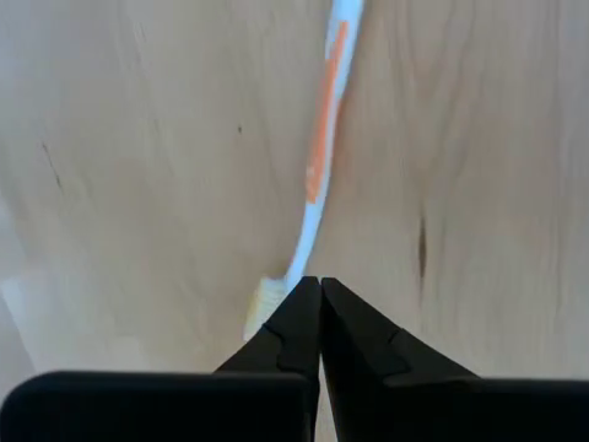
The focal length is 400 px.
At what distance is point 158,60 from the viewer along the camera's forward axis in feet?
0.51

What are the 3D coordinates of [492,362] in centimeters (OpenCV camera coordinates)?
(7.6, 5.4, 15.3)

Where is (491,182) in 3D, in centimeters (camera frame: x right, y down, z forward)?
(6.5, -1.3, 13.4)

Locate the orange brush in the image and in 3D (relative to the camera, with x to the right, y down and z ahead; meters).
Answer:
(314, 172), at (0.007, -0.018, 0.151)

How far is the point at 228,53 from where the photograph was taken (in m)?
0.15

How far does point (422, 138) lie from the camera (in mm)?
136

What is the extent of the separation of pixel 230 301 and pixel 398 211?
0.09 metres

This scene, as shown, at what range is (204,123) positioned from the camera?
0.16 m

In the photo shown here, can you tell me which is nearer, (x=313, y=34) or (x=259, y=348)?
(x=259, y=348)

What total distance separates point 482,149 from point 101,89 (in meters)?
0.15

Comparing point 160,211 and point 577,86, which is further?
point 160,211

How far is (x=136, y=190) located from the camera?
0.18 meters

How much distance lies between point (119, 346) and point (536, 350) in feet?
0.65

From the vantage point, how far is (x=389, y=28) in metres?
0.13

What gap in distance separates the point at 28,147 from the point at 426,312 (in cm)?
19.8

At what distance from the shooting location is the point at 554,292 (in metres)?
0.14

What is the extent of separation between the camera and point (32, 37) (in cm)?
17.0
